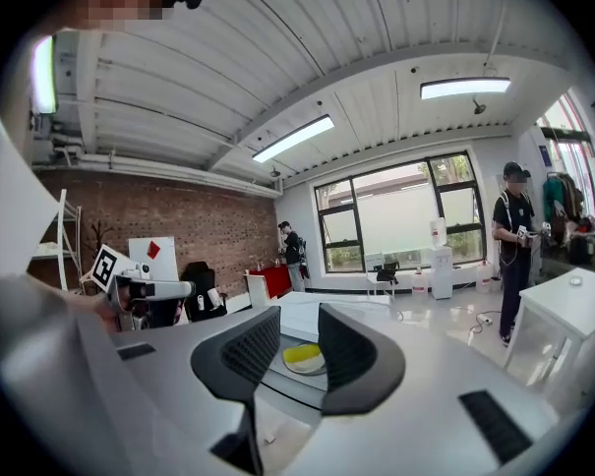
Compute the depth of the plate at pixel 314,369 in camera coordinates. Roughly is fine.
42 cm
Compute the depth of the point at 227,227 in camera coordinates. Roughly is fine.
278 cm
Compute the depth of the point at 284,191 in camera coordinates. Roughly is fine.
383 cm
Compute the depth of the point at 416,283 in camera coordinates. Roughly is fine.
202 cm
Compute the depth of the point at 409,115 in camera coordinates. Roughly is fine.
148 cm
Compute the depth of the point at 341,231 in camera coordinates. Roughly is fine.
332 cm
